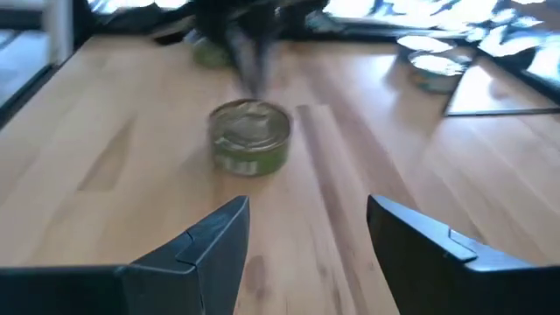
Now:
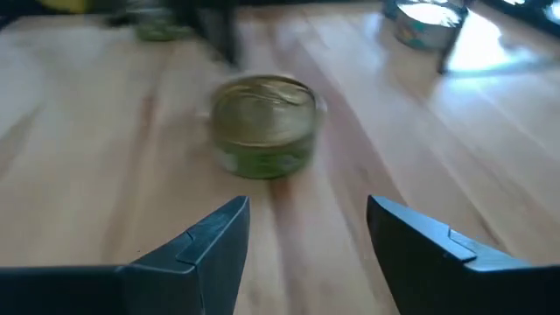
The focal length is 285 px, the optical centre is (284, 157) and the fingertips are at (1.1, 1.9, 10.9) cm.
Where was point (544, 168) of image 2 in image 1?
[524, 196]
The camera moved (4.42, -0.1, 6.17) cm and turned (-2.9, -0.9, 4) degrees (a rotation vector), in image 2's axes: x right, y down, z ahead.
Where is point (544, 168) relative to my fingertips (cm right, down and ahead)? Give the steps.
In image 1: (524, 196)
Lens distortion: small, but the parallax is too slight for a reliable depth
Depth ≈ 20.9 cm
Right of the camera ≈ 19.3 cm
Down from the camera ≈ 0.8 cm
From the fingertips = (right, down, depth) − fingertips = (19.3, 0.8, 20.9) − (1.1, 1.9, 10.9) = (18.2, -1.1, 10.0) cm
Would closing now pinch that exact spot? no
